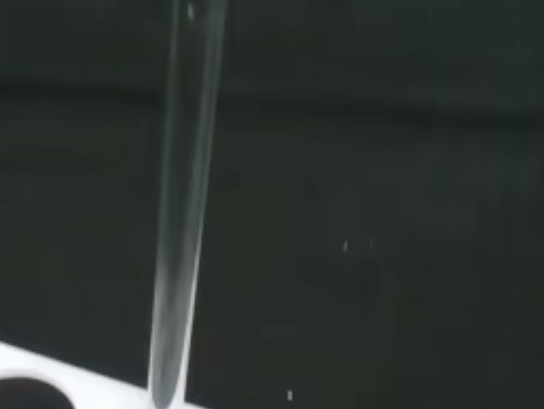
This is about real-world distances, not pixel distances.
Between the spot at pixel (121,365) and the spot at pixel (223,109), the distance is 5 inches.
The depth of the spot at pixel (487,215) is 19 inches.
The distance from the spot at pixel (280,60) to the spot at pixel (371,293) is 5 inches.
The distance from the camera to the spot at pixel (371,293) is 17 inches.
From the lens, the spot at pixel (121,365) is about 16 inches away.
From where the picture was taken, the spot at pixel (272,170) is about 19 inches away.
